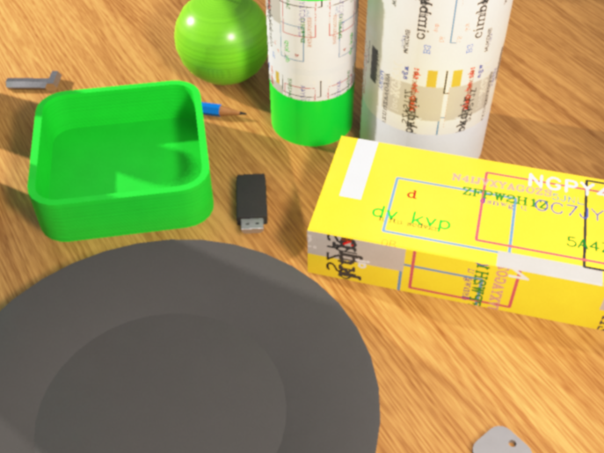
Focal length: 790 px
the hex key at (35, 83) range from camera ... 0.606 metres
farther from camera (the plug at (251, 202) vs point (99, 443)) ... the plug at (251, 202)
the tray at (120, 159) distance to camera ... 0.551 metres
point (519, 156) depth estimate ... 0.555 metres
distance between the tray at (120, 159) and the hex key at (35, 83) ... 0.113 metres
